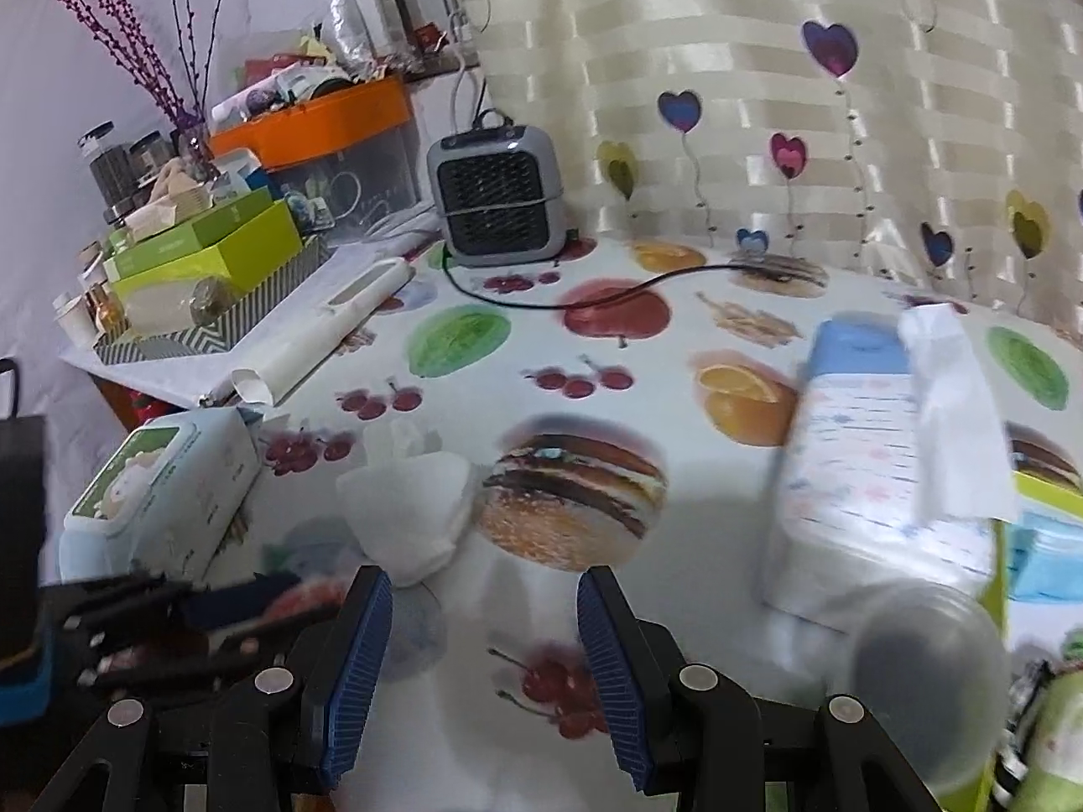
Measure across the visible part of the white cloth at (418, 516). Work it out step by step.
Physical span ≈ 6.0 cm
Endpoints: (356, 536), (474, 499)
Span in pixels = sqrt((474 - 356)^2 + (536 - 499)^2) = 124 px
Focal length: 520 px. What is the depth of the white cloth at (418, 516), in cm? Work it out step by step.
Depth = focal length * physical span / span in pixels = 520 * 6.0 / 124 = 25.2 cm
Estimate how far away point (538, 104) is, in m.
0.464
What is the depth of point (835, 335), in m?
0.205
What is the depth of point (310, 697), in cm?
7.3
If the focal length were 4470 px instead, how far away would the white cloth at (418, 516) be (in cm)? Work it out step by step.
Depth = focal length * physical span / span in pixels = 4470 * 6.0 / 124 = 216.3 cm
